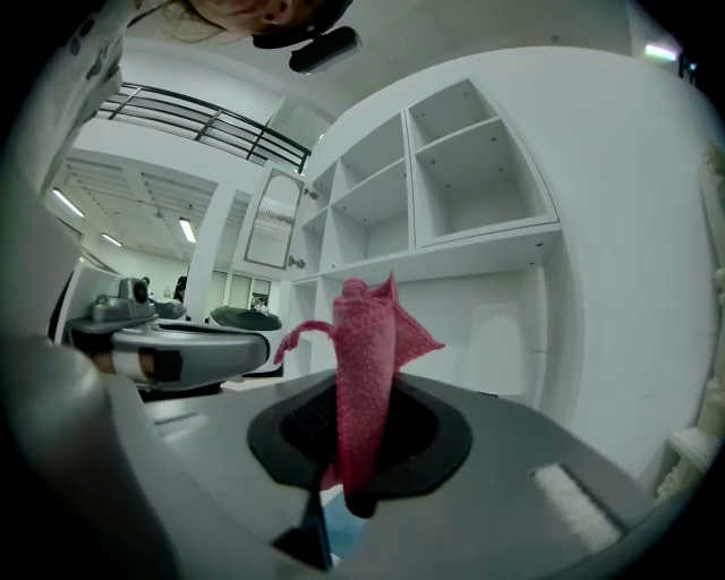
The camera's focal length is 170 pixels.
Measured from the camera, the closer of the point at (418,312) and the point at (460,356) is the point at (460,356).
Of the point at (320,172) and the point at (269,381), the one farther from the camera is the point at (320,172).
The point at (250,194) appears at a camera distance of 1.61 m.
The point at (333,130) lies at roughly 1.70 m from the camera.
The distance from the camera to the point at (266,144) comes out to 1.90 m.
